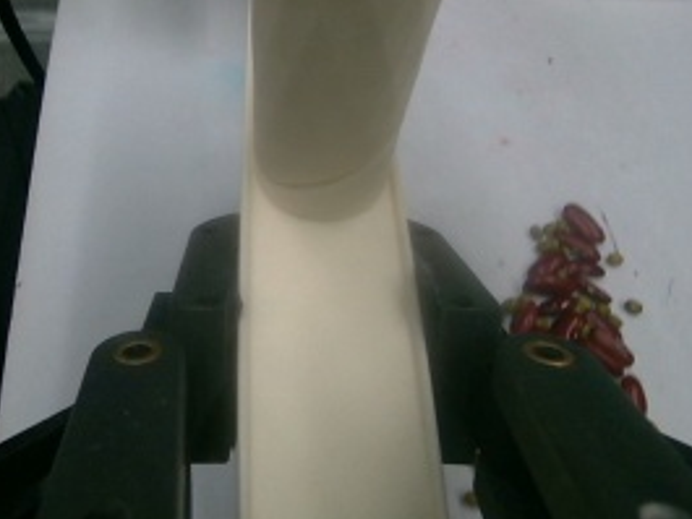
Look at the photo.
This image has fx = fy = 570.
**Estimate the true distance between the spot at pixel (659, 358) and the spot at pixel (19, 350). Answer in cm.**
19.7 centimeters

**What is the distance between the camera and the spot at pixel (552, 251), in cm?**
20.7 centimeters

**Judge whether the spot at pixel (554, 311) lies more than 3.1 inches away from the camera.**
Yes

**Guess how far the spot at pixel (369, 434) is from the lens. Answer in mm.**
78 millimeters

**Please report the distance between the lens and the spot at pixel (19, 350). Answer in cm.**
15.4 centimeters

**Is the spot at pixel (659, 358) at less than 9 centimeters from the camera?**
No

